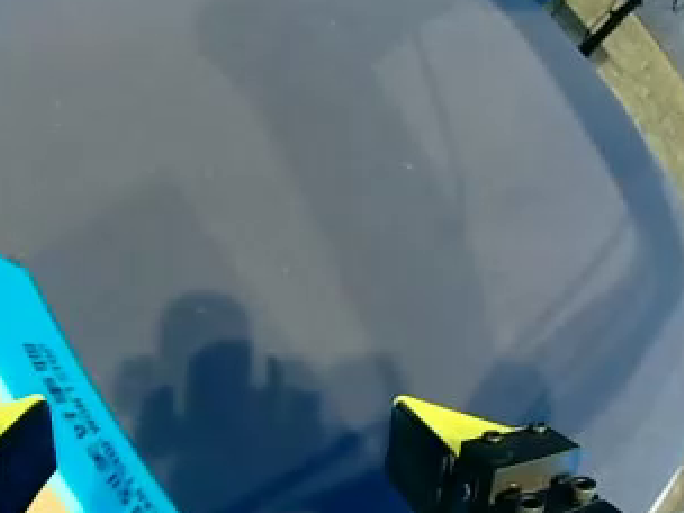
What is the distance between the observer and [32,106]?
34.4cm

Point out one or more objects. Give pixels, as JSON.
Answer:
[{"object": "box", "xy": [50, 394]}]

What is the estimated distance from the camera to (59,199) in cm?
33.5

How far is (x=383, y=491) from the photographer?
35.1 cm

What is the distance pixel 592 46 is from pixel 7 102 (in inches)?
60.19

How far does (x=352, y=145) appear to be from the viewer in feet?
1.330

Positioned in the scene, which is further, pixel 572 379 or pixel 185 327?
pixel 572 379

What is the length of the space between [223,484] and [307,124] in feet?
0.990

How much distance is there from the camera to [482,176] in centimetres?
43.1

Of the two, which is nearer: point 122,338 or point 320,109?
point 122,338

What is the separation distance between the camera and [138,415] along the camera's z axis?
0.318m

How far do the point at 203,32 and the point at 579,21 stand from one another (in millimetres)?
1757

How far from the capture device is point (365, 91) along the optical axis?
42.1 cm

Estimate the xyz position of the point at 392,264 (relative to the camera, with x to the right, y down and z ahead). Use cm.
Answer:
(4.2, 0.7, 39.1)

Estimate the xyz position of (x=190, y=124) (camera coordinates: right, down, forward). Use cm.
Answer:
(-12.5, -11.1, 37.5)

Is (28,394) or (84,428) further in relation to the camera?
(84,428)

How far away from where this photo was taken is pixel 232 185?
14.67 inches

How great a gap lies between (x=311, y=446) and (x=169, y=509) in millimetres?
116
